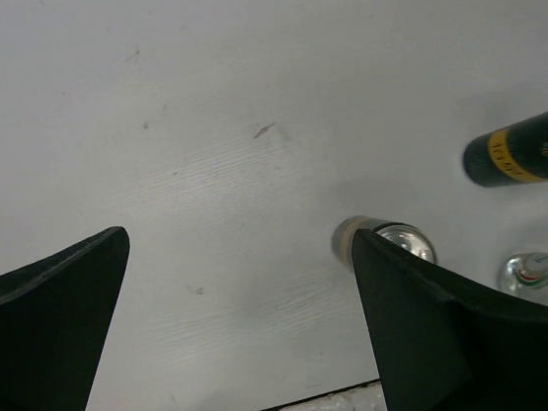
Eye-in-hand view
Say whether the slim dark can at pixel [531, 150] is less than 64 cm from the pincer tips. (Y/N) Y
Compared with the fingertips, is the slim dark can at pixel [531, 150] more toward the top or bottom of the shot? top
